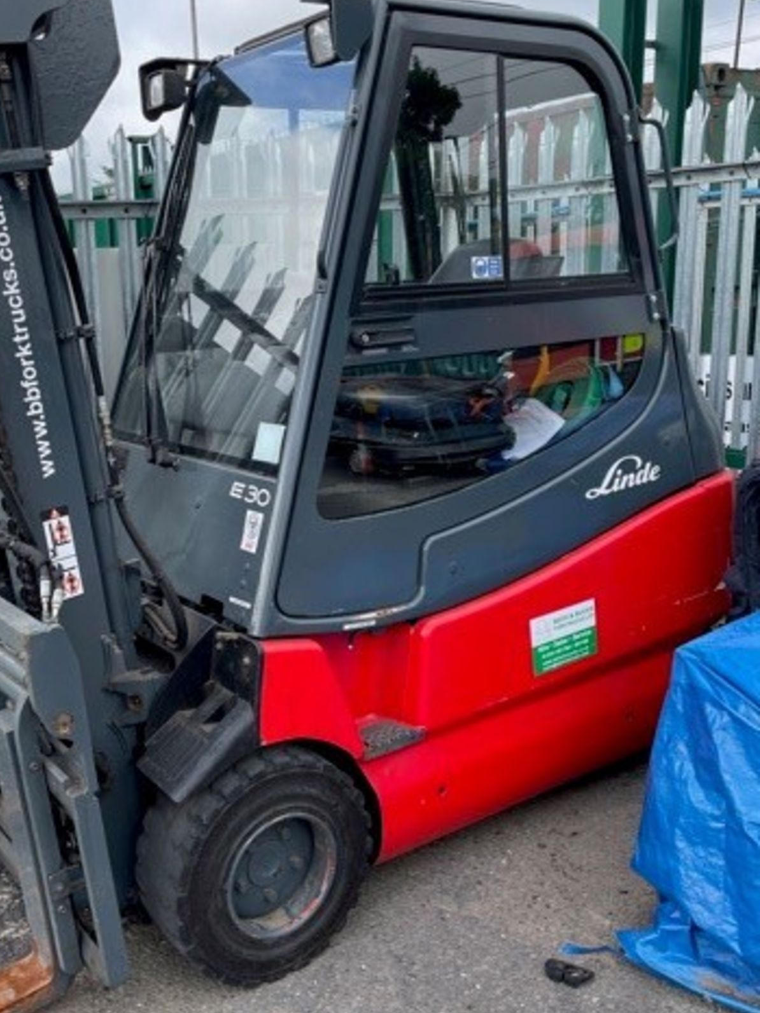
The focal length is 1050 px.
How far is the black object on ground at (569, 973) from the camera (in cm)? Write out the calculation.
Opposite edges: (544, 964), (592, 981)
Actual size ≈ 12.8 cm
Apparent size = √((592 − 544)² + (981 − 964)²) = 51 px
Distance = focal length × actual size ÷ apparent size = 1050 × 12.8 ÷ 51 = 263.5 cm
